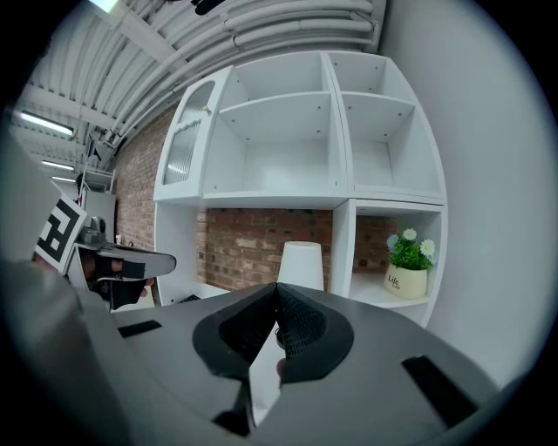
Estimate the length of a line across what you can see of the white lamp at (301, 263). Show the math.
True size ≈ 12.1 cm
Endpoints: (282, 260), (322, 267)
Size in the image = √((322 − 282)² + (267 − 260)²) = 41 px
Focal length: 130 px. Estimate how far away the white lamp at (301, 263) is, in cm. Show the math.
Depth = focal length × true size ÷ size in the image = 130 × 12.1 ÷ 41 = 38.4 cm
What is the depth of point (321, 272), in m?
0.366
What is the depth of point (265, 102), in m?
0.340
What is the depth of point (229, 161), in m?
0.491
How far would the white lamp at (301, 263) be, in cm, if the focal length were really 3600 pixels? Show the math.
Depth = focal length × true size ÷ size in the image = 3600 × 12.1 ÷ 41 = 1062.4 cm
